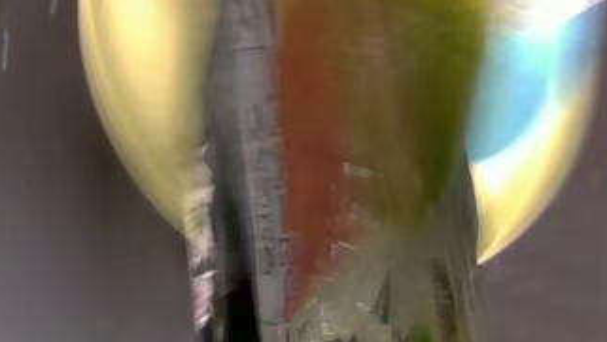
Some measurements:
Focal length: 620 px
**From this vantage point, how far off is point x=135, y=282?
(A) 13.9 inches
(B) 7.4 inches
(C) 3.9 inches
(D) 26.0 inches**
B

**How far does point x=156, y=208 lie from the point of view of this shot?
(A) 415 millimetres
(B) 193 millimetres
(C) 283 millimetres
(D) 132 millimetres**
B

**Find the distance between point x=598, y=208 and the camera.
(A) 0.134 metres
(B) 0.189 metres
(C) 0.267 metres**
C

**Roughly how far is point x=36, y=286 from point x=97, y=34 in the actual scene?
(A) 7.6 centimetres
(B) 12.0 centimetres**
A

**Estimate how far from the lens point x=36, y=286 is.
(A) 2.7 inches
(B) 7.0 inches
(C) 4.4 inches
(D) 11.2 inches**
B

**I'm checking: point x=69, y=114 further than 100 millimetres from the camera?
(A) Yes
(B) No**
A

